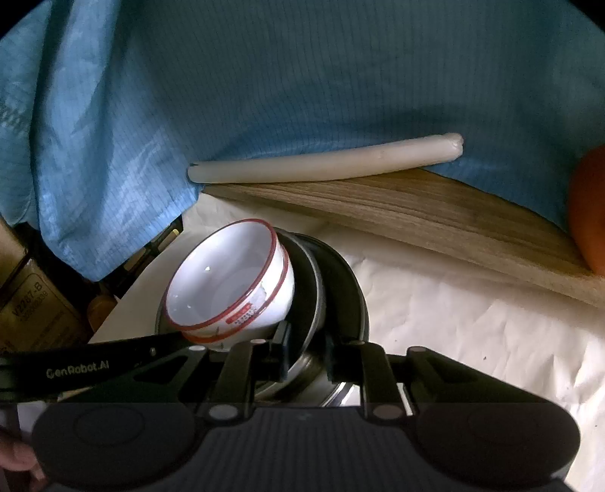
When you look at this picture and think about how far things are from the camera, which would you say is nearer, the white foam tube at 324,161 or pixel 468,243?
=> pixel 468,243
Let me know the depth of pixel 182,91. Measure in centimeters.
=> roughly 18.6 cm
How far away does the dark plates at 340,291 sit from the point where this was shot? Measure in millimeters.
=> roughly 137 mm
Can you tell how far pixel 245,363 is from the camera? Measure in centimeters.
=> roughly 7.5 cm
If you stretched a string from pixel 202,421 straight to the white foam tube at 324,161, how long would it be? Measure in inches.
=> roughly 6.8 in
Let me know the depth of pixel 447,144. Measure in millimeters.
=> roughly 151 mm
